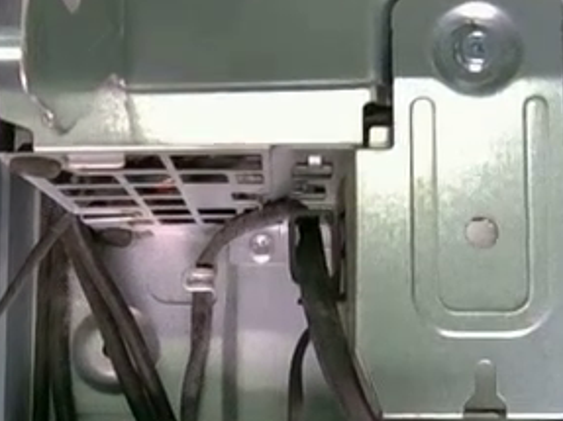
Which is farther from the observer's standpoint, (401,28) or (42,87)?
(401,28)

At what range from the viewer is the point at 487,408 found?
146 mm

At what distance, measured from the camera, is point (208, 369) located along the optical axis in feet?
0.79

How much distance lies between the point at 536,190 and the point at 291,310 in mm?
107

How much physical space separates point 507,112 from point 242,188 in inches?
2.63

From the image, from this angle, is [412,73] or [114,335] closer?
[412,73]

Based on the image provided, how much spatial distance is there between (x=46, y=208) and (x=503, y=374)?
5.73 inches

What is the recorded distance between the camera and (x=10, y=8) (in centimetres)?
10.0

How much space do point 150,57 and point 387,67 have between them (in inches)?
1.85

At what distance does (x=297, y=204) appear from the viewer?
191 mm

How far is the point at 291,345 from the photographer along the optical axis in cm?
24.2

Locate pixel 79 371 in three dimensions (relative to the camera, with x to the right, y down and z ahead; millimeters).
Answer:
(-65, 51, 242)

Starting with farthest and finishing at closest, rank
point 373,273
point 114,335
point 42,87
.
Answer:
point 114,335 > point 373,273 > point 42,87

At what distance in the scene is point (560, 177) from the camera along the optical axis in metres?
0.15

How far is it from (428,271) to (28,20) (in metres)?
0.09

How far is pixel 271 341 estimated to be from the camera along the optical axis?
0.24 m

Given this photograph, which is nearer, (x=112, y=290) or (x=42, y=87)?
(x=42, y=87)

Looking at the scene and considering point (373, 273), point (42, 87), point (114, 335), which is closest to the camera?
point (42, 87)

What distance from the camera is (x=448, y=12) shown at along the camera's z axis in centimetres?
16.0

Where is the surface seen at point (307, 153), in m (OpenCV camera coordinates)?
(0.005, -0.011, 0.160)

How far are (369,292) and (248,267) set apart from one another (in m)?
0.10

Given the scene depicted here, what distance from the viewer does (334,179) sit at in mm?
179

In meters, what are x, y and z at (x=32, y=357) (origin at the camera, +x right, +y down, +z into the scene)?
(-0.078, 0.046, 0.237)
